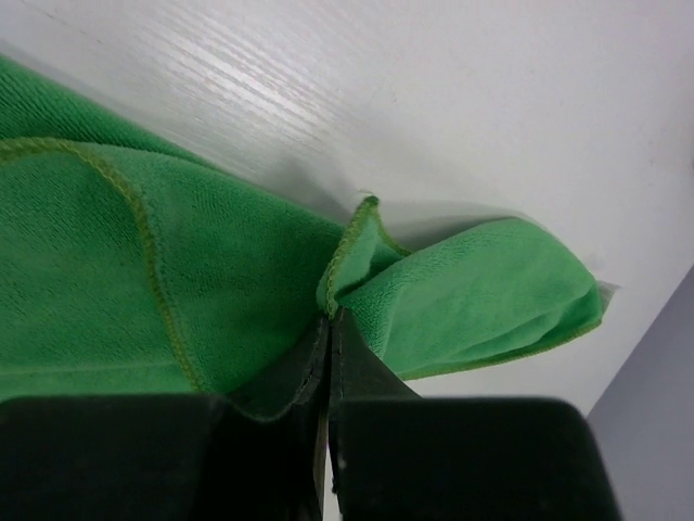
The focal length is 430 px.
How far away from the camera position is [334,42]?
160 mm

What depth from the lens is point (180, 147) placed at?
0.15m

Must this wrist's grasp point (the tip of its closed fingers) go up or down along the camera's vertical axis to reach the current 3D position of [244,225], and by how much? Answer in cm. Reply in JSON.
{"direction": "up", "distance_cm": 3.3}

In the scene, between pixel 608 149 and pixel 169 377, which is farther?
pixel 608 149

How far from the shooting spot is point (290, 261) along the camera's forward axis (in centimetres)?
17.2

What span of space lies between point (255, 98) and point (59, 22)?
0.196 ft

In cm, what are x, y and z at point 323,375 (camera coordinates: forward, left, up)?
(9.5, 0.6, -2.5)

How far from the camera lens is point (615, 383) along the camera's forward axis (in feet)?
1.64

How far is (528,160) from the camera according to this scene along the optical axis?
9.65 inches

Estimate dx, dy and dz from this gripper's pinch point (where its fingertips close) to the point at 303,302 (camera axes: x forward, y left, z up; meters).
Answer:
(0.035, 0.015, 0.003)

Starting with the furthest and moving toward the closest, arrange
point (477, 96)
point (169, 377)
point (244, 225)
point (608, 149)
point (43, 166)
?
point (608, 149)
point (477, 96)
point (169, 377)
point (244, 225)
point (43, 166)

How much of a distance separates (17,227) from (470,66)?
0.19 meters

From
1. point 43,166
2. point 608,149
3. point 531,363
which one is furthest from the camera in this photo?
point 531,363

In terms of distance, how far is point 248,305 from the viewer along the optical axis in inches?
6.72

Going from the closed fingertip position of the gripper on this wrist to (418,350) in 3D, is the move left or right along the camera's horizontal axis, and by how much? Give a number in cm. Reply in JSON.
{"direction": "right", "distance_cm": 4.2}

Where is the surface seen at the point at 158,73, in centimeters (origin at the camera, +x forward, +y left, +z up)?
(13.6, 6.1, 6.1)

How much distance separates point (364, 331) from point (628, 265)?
0.31 metres

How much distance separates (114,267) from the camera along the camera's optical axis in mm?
141

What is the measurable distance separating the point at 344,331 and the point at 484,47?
0.507 feet

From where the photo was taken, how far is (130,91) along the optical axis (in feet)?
0.44

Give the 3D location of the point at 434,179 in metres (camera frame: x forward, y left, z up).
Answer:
(0.215, -0.043, 0.042)

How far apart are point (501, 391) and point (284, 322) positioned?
0.24m

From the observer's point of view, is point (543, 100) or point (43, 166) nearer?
point (43, 166)

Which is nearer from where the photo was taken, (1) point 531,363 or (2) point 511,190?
(2) point 511,190

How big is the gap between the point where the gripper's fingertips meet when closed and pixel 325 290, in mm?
18

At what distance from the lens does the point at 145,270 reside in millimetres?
143

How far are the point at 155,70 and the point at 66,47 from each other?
24mm
